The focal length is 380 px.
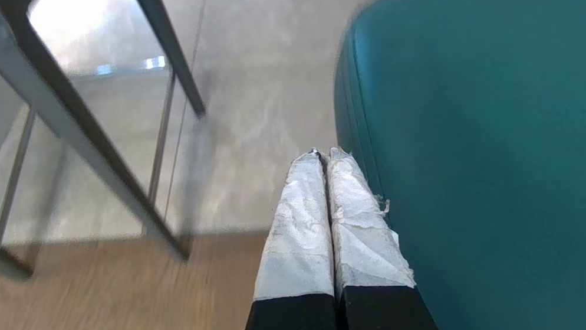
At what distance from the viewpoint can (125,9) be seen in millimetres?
1400

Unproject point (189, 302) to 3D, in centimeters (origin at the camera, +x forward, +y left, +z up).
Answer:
(75.4, 20.9, -27.7)

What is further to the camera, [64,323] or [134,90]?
[134,90]

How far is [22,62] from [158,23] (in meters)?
0.440

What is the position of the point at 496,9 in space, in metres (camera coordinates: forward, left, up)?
(0.270, -0.140, 0.107)

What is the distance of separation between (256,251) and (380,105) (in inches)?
25.40

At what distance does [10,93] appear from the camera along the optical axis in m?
1.100

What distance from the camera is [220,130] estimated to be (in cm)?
101.7

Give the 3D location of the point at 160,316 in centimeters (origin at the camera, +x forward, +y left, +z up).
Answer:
(74.2, 26.4, -30.3)

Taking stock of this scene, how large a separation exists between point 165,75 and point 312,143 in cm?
52.8

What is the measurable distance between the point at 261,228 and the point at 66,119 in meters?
0.468

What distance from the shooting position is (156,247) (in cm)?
83.1

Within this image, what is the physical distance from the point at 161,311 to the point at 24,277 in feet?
1.053

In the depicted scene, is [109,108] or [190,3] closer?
[109,108]

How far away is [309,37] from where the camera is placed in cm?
121.1

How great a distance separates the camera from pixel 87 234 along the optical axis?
33.92 inches

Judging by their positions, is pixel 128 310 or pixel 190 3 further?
pixel 190 3

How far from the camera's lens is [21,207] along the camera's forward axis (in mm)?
918

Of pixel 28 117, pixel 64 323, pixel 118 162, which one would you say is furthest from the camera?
pixel 28 117

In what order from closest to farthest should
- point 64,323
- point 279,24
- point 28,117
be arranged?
1. point 64,323
2. point 28,117
3. point 279,24

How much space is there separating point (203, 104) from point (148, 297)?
514mm

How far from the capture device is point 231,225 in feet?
2.779

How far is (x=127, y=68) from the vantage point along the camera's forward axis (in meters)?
1.184
